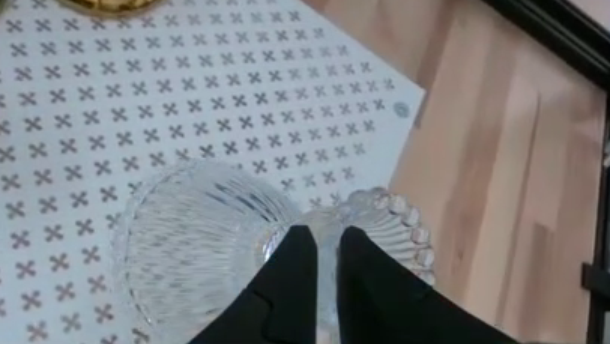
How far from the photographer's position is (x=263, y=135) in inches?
9.76

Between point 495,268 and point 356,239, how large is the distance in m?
0.409

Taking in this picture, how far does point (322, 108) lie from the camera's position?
0.269 meters

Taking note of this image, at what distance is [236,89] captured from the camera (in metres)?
0.250

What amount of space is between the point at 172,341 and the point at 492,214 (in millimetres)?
382

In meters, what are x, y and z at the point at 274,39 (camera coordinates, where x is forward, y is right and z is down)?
(0.271, -0.018, -0.074)

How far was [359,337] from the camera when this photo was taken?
7.8 centimetres

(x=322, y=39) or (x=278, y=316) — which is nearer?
(x=278, y=316)

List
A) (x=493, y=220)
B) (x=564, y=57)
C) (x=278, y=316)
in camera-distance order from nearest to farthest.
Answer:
(x=278, y=316), (x=493, y=220), (x=564, y=57)

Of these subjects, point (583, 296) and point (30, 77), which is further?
point (583, 296)

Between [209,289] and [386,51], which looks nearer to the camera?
[209,289]

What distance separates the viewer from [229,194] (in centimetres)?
22.6

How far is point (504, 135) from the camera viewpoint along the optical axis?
54.1cm

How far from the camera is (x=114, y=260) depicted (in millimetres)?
194

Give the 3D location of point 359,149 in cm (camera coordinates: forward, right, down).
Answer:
(27.0, 3.0, -1.2)

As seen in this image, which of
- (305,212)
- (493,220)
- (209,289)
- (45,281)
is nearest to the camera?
(45,281)

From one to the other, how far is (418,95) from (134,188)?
179 mm

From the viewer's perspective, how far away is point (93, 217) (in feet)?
0.651

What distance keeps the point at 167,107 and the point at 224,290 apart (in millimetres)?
91

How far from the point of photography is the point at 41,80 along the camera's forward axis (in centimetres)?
20.8

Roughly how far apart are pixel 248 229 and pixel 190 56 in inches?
3.70

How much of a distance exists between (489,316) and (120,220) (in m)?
0.358

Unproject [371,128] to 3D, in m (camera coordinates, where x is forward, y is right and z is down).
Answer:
(0.278, 0.038, -0.025)
